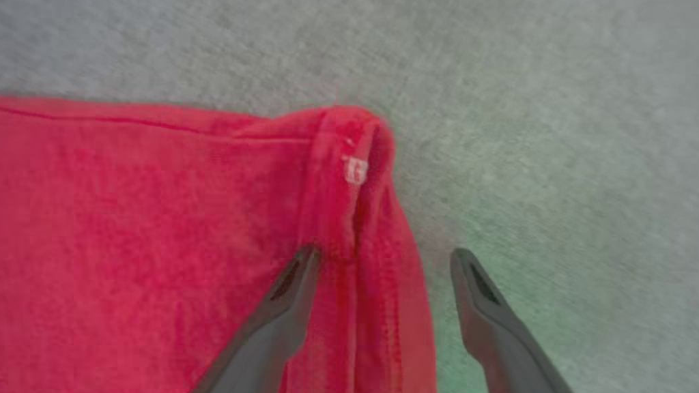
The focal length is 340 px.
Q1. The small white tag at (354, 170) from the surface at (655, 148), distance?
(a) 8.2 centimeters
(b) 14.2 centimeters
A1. (b)

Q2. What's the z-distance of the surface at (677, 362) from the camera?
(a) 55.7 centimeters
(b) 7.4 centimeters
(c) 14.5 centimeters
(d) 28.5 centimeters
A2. (c)

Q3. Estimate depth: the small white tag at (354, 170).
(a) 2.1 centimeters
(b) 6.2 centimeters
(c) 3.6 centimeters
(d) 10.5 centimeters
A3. (d)

